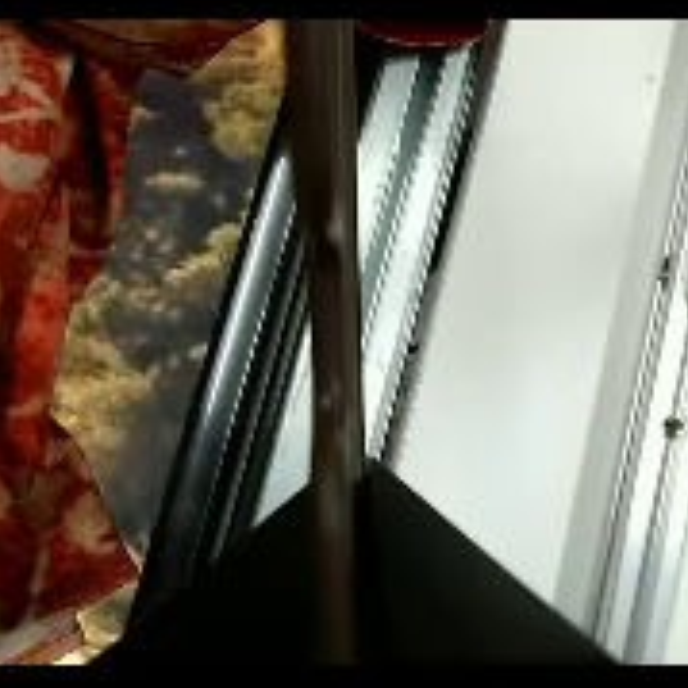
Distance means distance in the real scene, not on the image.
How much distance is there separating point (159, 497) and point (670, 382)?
0.577ft

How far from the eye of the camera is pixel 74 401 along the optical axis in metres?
0.306

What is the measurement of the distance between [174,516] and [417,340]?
0.102 meters

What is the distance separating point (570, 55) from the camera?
342 millimetres

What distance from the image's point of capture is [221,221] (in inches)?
12.78

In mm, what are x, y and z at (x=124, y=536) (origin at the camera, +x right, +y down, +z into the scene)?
(-72, 63, 300)

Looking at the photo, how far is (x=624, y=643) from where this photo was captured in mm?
297

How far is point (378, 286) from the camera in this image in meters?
0.328

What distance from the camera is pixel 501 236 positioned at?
327 millimetres

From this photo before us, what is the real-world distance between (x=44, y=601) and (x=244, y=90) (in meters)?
0.187

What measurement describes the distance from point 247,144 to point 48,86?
7.6 centimetres

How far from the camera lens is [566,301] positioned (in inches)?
12.77

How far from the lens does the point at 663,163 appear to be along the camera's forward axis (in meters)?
0.337

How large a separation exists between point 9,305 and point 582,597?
20.3 cm

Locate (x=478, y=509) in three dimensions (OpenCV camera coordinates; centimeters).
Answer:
(4.5, 5.5, 30.8)

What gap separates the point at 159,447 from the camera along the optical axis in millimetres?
307

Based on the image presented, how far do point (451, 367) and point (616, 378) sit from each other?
58 mm

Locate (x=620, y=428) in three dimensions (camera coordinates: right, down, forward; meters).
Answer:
(0.095, 0.029, 0.318)
